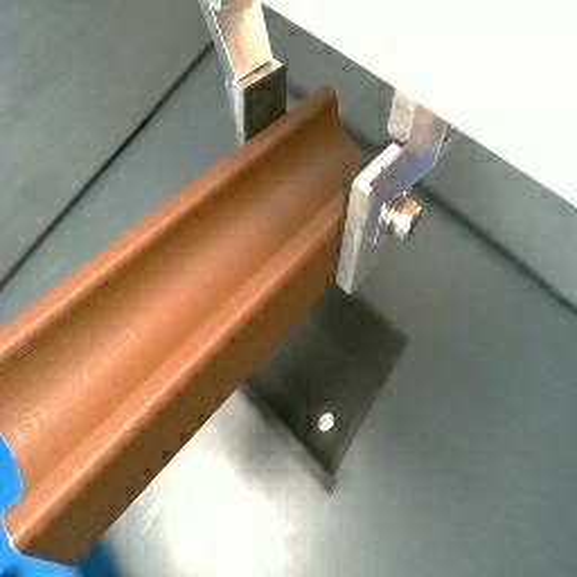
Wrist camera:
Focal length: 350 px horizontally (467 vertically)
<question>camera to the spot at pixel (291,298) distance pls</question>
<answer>12.0 centimetres.</answer>
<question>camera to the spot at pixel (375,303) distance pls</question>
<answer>32.0 centimetres.</answer>
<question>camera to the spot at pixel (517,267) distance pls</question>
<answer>32.2 centimetres.</answer>
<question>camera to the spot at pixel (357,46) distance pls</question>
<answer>8.5 centimetres.</answer>
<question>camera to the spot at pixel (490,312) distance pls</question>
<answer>31.1 centimetres.</answer>
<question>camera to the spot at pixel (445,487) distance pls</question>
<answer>27.6 centimetres.</answer>
